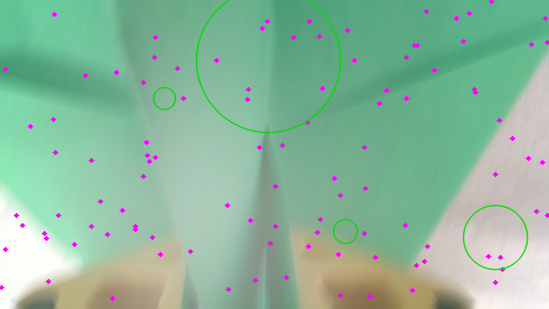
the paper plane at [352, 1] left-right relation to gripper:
right
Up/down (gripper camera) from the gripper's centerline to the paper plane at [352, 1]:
up
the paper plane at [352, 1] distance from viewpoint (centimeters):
7.9
